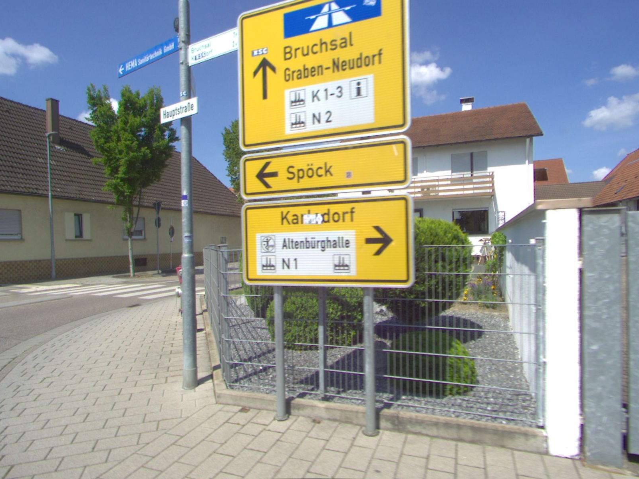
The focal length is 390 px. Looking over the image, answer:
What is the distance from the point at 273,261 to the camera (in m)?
3.11

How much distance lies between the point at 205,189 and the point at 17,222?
15468 mm

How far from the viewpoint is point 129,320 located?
7.74 m

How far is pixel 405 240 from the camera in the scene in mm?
2705

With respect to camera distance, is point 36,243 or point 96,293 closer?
point 96,293

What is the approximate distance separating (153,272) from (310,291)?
20.8 m

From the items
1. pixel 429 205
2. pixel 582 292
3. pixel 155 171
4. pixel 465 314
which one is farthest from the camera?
pixel 155 171

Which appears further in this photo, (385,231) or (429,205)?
(429,205)

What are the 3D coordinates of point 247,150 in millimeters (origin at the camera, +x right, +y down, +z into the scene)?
(-628, -741, 3395)

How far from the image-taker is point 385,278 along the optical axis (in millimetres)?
2749

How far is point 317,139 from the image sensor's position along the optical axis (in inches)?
116

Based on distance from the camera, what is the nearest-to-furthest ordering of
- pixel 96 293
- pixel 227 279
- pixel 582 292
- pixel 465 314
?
pixel 582 292, pixel 227 279, pixel 465 314, pixel 96 293

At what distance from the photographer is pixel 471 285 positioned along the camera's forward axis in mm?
5150

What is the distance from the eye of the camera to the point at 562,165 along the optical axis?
48457 mm

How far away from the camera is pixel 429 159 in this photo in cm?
312

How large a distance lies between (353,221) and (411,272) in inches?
21.1

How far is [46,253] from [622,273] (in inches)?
843

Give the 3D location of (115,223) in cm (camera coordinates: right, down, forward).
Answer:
(-1140, -88, 2170)

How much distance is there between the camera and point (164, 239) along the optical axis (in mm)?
25328

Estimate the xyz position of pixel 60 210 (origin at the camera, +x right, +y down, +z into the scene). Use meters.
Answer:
(-12.52, -1.33, 18.78)

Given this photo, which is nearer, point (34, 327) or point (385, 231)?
point (385, 231)

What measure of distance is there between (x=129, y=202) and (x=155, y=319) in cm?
1420

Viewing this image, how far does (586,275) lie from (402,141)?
153 cm
